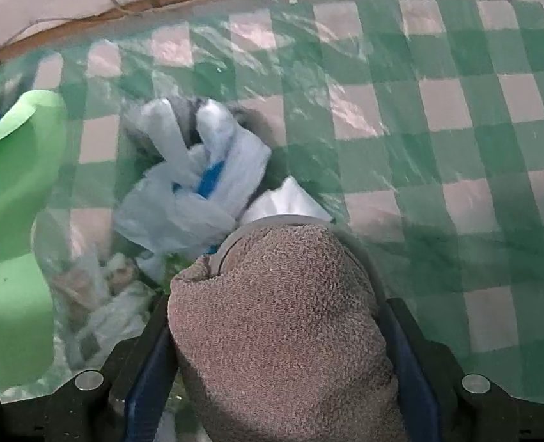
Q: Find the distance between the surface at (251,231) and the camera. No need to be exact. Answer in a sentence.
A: That's 12 cm.
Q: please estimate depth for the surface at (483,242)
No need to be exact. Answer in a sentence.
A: It's 20 cm away.
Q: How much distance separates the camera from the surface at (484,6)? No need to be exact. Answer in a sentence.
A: It's 22 cm away.
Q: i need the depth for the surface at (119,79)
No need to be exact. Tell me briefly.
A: About 26 cm.
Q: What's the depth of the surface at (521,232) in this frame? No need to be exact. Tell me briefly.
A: 20 cm, roughly.
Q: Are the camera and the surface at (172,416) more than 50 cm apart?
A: no
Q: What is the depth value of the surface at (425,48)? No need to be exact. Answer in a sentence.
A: Its depth is about 23 cm.
